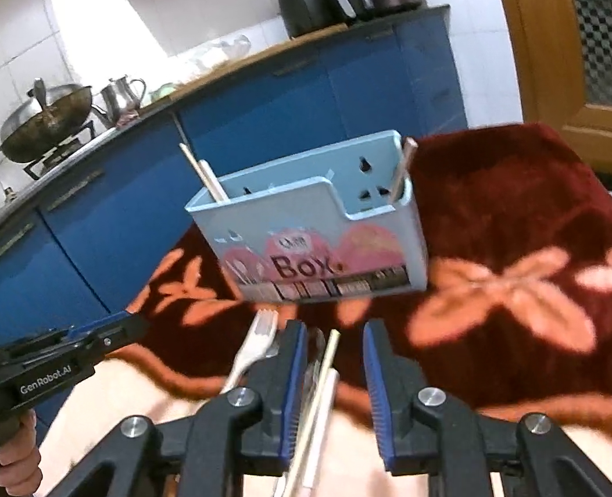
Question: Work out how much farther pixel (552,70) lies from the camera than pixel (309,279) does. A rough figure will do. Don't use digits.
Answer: seven hundred twenty-seven millimetres

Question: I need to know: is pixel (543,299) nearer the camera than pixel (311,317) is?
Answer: yep

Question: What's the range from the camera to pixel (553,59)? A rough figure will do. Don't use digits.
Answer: one thousand two millimetres

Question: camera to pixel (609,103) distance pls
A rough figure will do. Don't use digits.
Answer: nine hundred nineteen millimetres

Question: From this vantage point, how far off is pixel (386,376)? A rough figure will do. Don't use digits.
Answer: eighty-nine millimetres

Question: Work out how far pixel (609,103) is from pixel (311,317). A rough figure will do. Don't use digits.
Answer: one thousand four hundred fifty-six millimetres

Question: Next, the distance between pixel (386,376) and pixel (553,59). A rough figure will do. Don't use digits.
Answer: one thousand five hundred twenty-three millimetres

